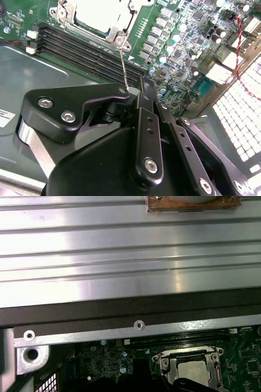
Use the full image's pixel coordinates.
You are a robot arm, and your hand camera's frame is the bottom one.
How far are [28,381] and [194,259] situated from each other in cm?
26.1

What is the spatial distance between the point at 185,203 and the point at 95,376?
29.6 centimetres

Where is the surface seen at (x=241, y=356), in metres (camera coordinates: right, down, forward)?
(0.158, 0.087, 0.227)

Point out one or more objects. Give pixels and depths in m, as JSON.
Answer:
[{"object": "ribbed table", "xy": [122, 257], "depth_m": 0.256}]

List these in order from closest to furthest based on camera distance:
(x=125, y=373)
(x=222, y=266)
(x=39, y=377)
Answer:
(x=39, y=377), (x=125, y=373), (x=222, y=266)

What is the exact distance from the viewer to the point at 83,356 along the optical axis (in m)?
0.214

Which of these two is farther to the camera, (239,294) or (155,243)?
(155,243)

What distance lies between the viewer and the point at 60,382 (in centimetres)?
18.4

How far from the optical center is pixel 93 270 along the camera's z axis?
0.251 meters

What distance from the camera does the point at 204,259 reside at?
0.265 metres

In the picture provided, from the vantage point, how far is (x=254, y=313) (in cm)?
7.9

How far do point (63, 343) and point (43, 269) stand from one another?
211 millimetres

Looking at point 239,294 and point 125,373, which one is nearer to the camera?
point 239,294

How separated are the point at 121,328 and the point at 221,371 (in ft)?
0.712

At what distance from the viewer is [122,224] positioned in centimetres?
26.1

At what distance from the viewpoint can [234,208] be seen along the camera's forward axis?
0.274m

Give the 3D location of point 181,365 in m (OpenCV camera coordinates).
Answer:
(0.067, 0.092, 0.213)

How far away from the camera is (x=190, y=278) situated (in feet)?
0.855
